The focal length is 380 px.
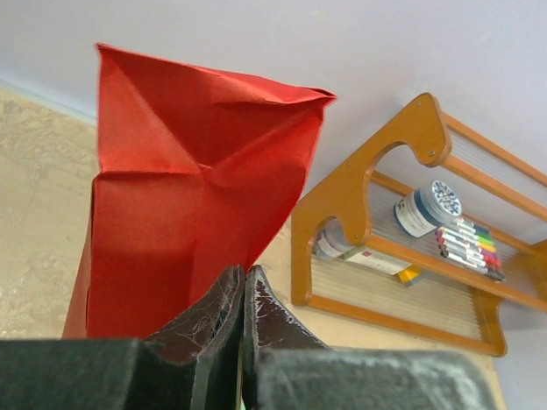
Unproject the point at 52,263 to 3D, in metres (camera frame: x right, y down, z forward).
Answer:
(-0.259, 0.068, 0.430)

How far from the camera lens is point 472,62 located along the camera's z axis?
47.0 cm

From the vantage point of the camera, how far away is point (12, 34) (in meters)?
0.47

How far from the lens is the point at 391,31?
44.4 centimetres

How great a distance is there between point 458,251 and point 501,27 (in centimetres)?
31.9

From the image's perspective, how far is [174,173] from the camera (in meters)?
0.14

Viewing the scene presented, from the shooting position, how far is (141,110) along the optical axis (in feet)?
0.44

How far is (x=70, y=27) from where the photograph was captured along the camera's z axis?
46.3 centimetres

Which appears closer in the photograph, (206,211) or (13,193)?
(206,211)

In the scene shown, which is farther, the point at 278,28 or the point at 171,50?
the point at 171,50

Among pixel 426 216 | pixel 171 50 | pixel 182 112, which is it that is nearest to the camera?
pixel 182 112

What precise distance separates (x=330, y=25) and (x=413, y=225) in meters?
0.30

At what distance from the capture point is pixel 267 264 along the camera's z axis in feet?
1.96

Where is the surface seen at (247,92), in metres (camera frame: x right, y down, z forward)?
(-0.009, -0.039, 0.130)

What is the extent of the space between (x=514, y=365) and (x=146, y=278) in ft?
2.84

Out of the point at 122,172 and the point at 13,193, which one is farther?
the point at 13,193

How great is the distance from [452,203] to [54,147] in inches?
22.00

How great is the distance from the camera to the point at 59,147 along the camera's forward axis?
1.668 ft

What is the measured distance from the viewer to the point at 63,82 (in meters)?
0.53

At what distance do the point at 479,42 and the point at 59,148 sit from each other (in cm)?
55.1

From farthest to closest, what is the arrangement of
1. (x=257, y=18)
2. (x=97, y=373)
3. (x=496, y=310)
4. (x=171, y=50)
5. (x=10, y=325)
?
(x=496, y=310)
(x=171, y=50)
(x=257, y=18)
(x=10, y=325)
(x=97, y=373)

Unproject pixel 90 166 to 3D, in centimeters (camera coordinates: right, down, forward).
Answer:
(-25.6, -5.4, 52.0)

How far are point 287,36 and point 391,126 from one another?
0.18 m
